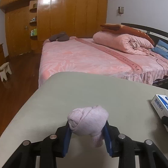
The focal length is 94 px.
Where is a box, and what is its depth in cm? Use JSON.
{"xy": [165, 107], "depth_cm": 16.2}
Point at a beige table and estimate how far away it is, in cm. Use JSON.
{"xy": [87, 90], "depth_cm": 25.1}
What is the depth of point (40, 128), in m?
0.156
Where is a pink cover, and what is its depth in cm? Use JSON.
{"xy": [87, 58], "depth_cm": 62.8}
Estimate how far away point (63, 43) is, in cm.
108.0
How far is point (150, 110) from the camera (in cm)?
20.3
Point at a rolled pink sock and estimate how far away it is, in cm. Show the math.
Pixel: (87, 123)
Endpoints: (67, 120), (103, 127)
Apparent span = √((103 − 67)² + (127 − 120)²) = 37 px
True span ≈ 3.9 cm
Distance from the camera = focal length × true span / apparent span = 94 × 3.9 / 37 = 9.9 cm
